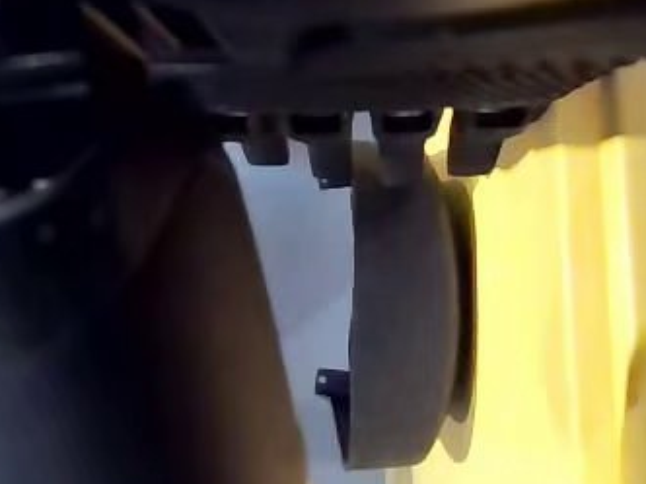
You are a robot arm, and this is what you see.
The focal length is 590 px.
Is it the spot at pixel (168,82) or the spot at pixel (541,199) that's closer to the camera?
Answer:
spot at pixel (168,82)
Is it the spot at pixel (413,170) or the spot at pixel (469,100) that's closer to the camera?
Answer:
spot at pixel (469,100)
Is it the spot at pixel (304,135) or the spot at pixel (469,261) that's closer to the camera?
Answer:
spot at pixel (304,135)
